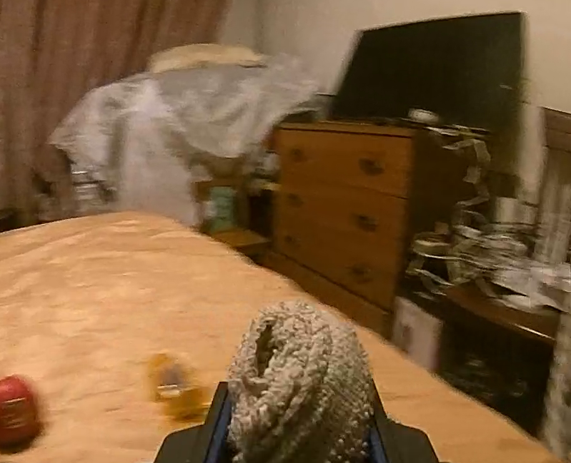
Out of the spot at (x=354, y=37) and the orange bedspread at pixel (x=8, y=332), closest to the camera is the orange bedspread at pixel (x=8, y=332).
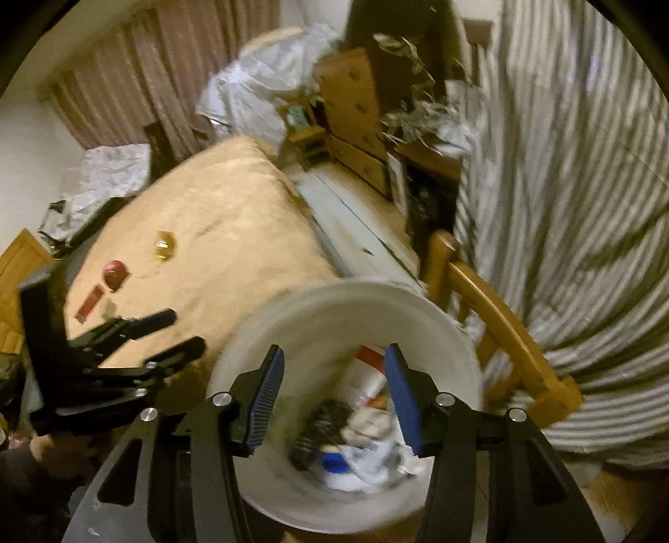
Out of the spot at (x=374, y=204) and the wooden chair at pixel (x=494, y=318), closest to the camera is the wooden chair at pixel (x=494, y=318).
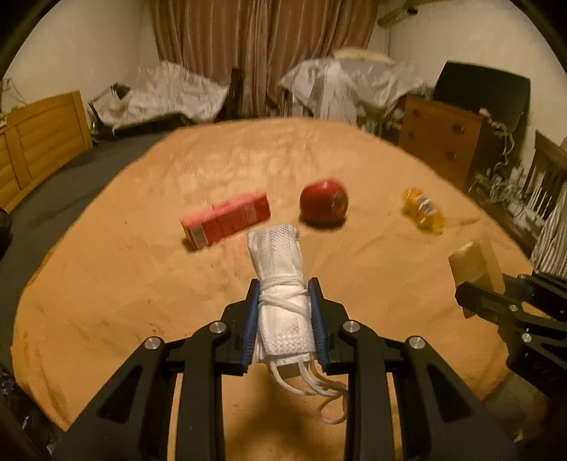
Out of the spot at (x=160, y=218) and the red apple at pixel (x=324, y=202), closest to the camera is the red apple at pixel (x=324, y=202).
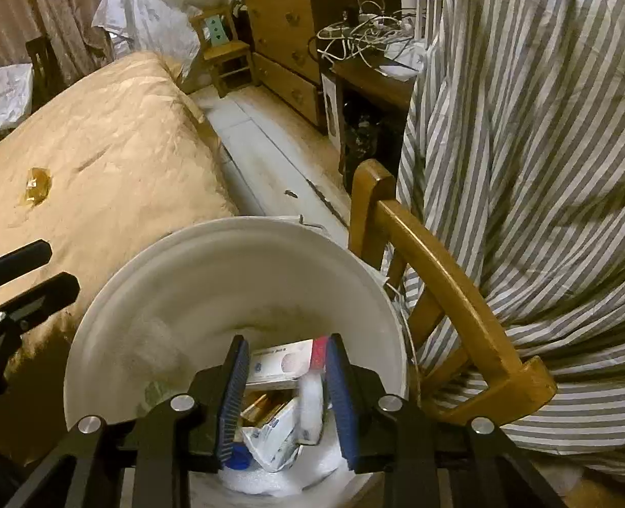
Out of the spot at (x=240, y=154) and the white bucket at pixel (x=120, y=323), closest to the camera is the white bucket at pixel (x=120, y=323).
